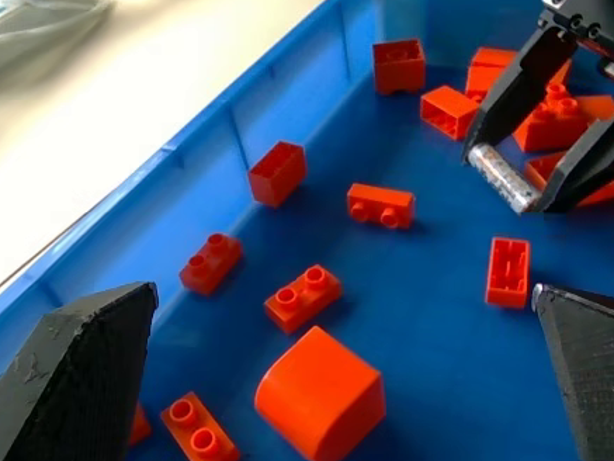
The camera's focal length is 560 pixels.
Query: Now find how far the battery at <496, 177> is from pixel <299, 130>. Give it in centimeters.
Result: 11.1 centimetres
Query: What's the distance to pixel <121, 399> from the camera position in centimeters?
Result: 7.8 centimetres
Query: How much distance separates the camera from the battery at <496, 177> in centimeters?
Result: 25.9 centimetres
